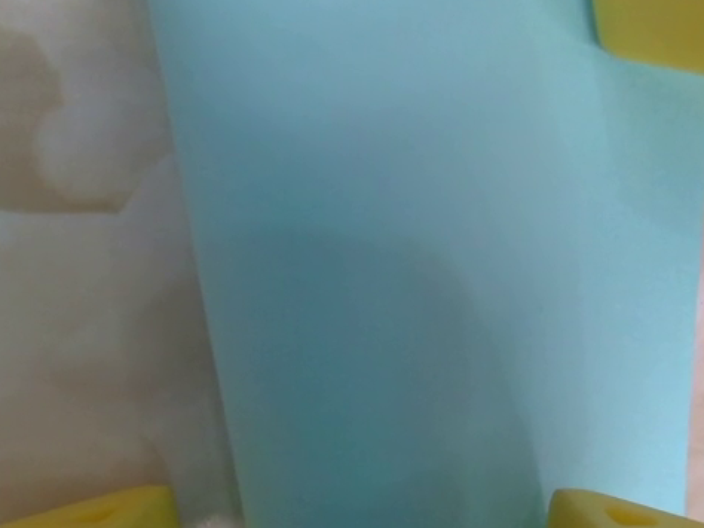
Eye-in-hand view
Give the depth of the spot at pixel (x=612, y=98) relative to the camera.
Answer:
4.5 inches
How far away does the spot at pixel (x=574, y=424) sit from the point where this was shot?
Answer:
4.8 inches
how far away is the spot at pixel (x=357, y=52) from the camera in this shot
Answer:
3.6 inches
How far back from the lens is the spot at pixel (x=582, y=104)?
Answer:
4.4 inches
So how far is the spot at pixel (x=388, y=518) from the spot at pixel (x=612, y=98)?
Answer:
3.5 inches
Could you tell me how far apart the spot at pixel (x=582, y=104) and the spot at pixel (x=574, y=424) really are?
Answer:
2.5 inches
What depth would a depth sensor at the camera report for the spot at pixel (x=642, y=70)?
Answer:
4.6 inches
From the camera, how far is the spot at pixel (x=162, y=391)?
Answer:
3.5 inches
